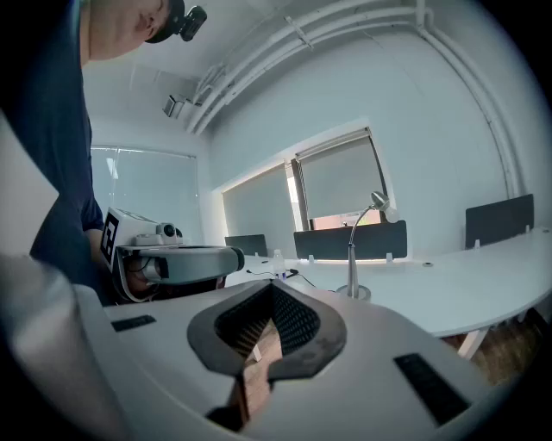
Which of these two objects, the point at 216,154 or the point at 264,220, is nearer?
the point at 264,220

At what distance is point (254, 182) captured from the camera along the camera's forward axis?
164.4 centimetres

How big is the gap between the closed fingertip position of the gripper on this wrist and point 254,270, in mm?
995

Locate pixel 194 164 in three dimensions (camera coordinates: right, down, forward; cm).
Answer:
(-129.5, -86.3, 184.6)

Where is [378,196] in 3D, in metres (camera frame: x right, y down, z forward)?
(0.359, -0.074, 0.380)

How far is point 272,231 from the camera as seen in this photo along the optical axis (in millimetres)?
1536

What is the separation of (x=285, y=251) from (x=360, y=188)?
98.7 centimetres

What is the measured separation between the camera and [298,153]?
124.4 cm

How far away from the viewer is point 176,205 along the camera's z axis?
1.634 meters

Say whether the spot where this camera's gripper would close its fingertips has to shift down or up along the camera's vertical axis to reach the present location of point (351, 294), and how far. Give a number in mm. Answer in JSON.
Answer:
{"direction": "down", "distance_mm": 254}

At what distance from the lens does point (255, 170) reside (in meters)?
1.524

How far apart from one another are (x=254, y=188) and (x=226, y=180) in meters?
0.467

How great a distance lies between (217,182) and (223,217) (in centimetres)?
60.1

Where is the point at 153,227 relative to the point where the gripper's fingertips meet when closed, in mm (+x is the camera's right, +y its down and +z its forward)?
(-162, -39, 37)

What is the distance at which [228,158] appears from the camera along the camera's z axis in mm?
1701

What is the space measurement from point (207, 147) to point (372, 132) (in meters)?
2.372

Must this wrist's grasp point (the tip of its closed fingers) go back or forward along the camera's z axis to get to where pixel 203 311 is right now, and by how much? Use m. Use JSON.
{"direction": "back", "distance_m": 0.050}

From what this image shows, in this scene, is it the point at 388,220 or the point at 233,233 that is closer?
the point at 388,220

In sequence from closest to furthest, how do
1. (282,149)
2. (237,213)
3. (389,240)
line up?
(389,240)
(282,149)
(237,213)

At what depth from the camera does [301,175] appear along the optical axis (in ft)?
4.226

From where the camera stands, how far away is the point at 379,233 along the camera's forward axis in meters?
0.686

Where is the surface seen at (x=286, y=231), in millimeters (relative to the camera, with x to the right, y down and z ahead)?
(135, 145, 1412)

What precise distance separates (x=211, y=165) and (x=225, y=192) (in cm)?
53.8

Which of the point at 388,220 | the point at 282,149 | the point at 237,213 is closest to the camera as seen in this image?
the point at 388,220

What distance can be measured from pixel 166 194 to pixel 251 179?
4.127 feet

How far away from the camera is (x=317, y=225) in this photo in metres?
1.335

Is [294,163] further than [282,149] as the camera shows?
Yes
